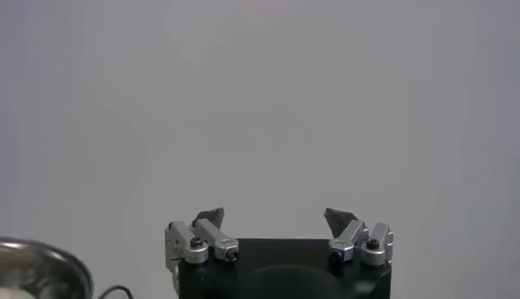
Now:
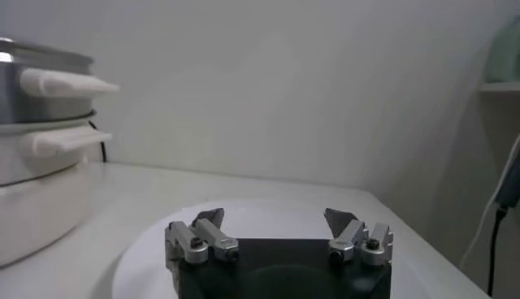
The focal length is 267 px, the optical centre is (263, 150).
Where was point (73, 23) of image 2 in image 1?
[138, 174]
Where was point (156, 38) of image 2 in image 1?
[213, 203]
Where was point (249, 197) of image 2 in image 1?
out of view
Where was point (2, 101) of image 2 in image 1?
out of view
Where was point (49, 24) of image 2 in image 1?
[118, 172]
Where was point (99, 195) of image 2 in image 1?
out of view
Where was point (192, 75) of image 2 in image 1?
hidden
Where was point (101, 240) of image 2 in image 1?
out of view
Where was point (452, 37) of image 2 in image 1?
out of view
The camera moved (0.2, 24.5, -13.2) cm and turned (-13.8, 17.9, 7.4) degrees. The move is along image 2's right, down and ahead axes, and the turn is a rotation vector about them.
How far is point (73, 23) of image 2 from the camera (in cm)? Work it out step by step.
In image 1: (138, 174)
Lens distortion: small
Without the rotation = (138, 174) rotated by (13.8, -17.9, -7.4) degrees = (15, 133)
Shift in y = 133 − 23 = 110 px
Pixels from centre = 133 − 150 = -17 px
Depth = (focal length × move down − pixels from centre × move ahead) / shift = (267 × 24.5 − (-17) × (-13.2)) / 110 = (6541.5 − 224.4) / 110 = 6317.1 / 110 = 57.4 cm
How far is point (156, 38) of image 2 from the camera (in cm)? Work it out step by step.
In image 1: (213, 203)
Lens distortion: small
Without the rotation = (213, 203) rotated by (13.8, -17.9, -7.4) degrees = (124, 152)
Shift in y = 152 − 38 = 114 px
Pixels from centre = 152 − 150 = 2 px
Depth = (focal length × move down − pixels from centre × move ahead) / shift = (267 × 24.5 − 2 × (-13.2)) / 114 = (6541.5 − (-26.4)) / 114 = 6567.9 / 114 = 57.6 cm
